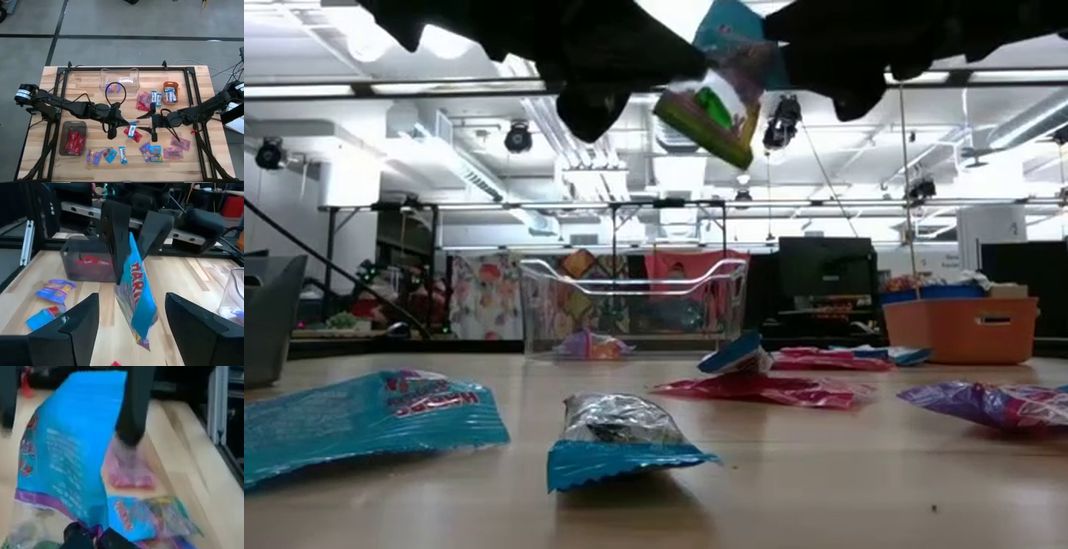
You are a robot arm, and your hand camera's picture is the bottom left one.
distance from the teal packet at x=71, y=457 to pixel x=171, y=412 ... 48.0 centimeters.
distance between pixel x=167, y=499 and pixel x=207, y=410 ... 23.9 centimeters.
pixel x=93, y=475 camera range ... 10.4 centimeters.
